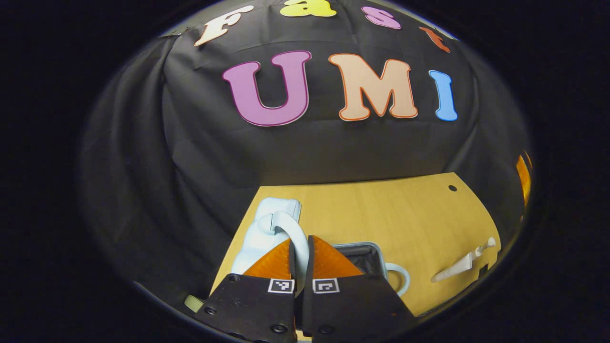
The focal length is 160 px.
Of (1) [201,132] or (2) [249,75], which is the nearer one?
(2) [249,75]

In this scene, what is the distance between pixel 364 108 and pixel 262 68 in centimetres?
39.4

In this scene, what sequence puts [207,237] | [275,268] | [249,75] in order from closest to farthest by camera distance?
[275,268], [249,75], [207,237]

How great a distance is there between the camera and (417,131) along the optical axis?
50.5 centimetres

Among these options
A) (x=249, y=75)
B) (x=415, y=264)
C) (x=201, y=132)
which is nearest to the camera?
(x=415, y=264)

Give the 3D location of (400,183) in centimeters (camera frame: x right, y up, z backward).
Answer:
(45.4, -4.9, -62.2)

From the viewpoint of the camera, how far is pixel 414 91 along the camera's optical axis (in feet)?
1.328

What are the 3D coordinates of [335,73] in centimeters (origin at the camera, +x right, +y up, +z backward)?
(10.2, 38.6, -39.8)

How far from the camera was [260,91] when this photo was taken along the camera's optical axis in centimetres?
44.0

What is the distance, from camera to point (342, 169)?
64.3 cm

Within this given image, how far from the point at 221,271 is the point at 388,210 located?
632 mm

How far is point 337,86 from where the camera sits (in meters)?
0.430

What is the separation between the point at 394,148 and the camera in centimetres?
56.4

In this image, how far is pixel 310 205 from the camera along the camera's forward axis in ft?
1.943

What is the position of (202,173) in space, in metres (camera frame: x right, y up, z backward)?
(-0.517, 0.009, -0.650)

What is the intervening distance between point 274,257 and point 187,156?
0.751 metres

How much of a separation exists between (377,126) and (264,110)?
0.426 m

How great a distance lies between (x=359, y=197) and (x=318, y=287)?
0.574m

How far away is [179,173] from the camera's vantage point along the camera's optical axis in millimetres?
589

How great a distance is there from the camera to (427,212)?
44.0 cm

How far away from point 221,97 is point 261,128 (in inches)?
8.76

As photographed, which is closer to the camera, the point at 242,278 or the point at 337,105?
the point at 242,278
